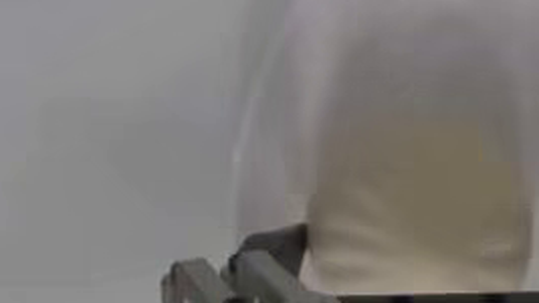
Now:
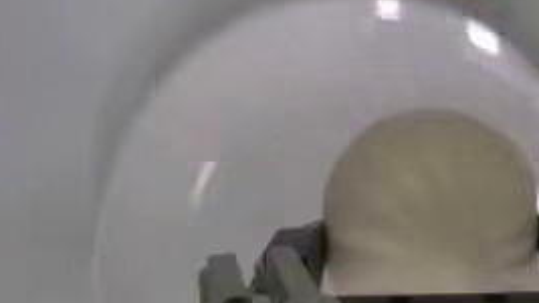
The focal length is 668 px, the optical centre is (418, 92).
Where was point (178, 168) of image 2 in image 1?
[372, 59]
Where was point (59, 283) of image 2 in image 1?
[180, 215]
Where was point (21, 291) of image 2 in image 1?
[125, 219]
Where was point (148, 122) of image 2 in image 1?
out of view
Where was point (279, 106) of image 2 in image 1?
out of view
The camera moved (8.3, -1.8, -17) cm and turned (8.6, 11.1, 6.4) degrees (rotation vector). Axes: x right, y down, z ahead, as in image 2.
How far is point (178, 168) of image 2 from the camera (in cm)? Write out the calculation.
Match in image 1: (372, 59)
Lens distortion: small
With the camera's turn undone = (372, 59) rotated by (-8.6, -11.1, -6.4) degrees = (240, 173)
Shift in x = 240 - 178 = 62 px
Pixels from centre = 240 - 418 = -178 px
Depth = (focal length * move right - pixels from centre * move ahead) / shift = (668 * 8.3 - (-178) * (-17)) / 62 = (5544.4 - 3026) / 62 = 2518.4 / 62 = 40.6 cm
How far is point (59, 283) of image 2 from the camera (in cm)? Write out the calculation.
Match in image 1: (180, 215)
Lens distortion: small
With the camera's turn undone = (180, 215) rotated by (-8.6, -11.1, -6.4) degrees = (30, 378)
Shift in y = 378 - 283 = 95 px
Pixels from centre = 378 - 92 = 286 px
Depth = (focal length * move down - pixels from centre * move ahead) / shift = (668 * (-1.8) - 286 * (-17)) / 95 = (-1202.4 - (-4862)) / 95 = 3659.6 / 95 = 38.5 cm
